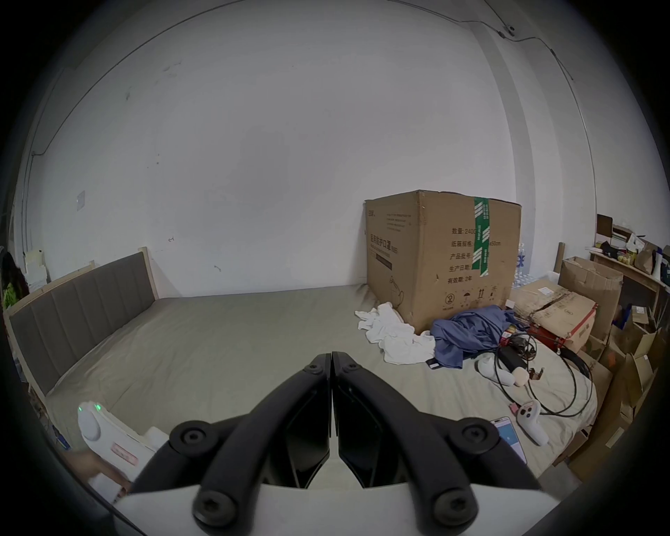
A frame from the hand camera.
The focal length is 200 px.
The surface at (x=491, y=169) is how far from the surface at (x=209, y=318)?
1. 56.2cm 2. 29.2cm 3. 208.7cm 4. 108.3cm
3
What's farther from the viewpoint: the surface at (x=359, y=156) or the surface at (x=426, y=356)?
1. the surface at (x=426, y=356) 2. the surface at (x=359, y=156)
2
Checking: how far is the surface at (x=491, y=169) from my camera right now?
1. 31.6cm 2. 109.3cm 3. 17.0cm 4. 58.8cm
2
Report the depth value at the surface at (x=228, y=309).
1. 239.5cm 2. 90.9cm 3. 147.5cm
2
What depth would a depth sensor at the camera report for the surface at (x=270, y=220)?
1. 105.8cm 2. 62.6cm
1
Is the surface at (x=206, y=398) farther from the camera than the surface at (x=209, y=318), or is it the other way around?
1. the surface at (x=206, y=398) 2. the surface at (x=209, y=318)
2
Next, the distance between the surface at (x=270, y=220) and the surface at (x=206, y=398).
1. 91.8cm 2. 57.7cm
1
